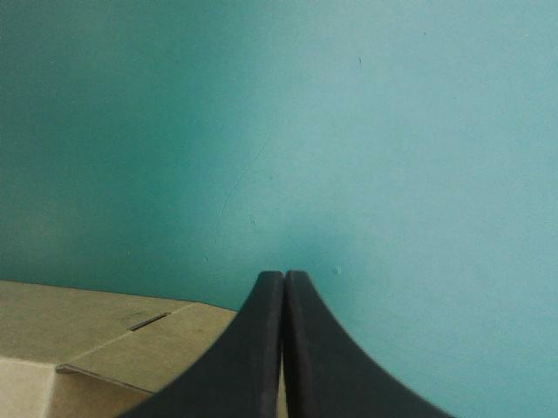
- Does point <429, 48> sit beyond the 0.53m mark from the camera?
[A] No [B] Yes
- A
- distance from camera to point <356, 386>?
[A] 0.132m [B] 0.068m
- B
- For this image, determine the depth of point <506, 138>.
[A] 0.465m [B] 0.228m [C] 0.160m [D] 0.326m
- D
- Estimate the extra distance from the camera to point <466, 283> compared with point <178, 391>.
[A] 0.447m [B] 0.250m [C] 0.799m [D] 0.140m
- B
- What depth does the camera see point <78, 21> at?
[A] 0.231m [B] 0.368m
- B
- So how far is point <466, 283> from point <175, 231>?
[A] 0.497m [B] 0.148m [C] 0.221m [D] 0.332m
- C
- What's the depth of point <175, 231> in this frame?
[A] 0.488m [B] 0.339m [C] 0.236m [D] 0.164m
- B
